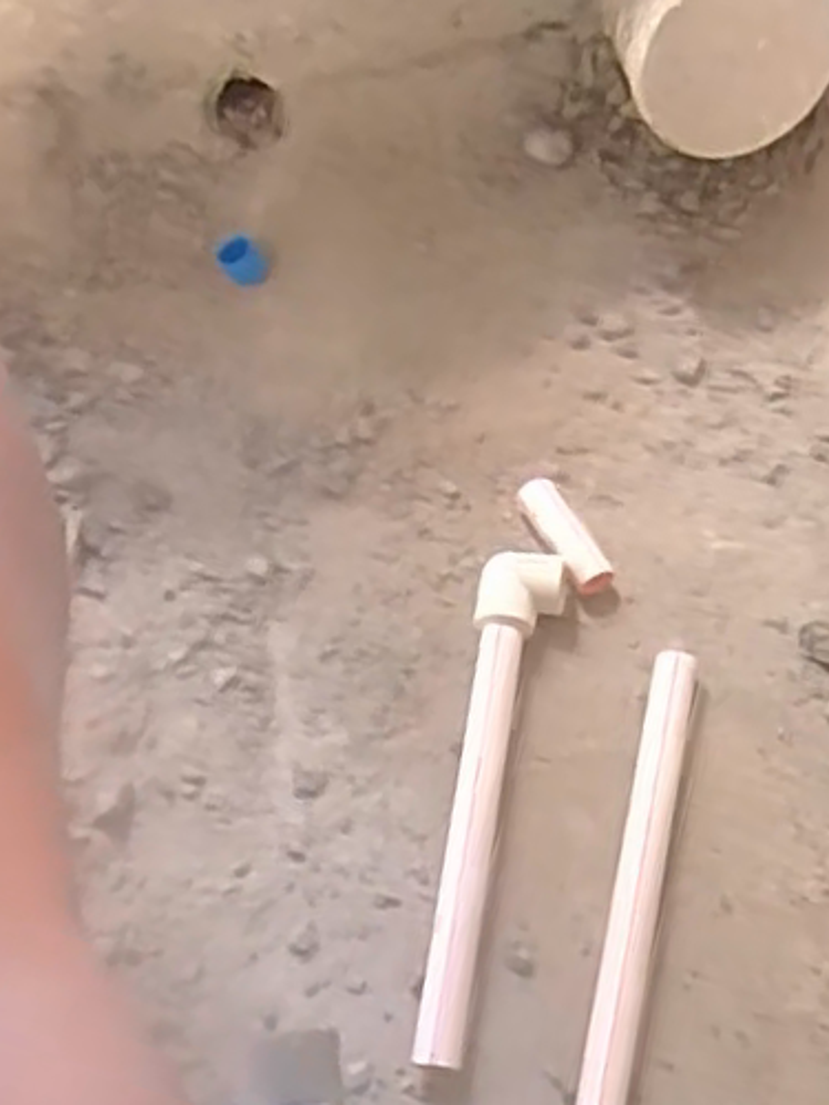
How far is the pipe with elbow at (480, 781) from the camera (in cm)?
60.9
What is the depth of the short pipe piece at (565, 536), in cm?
68.4
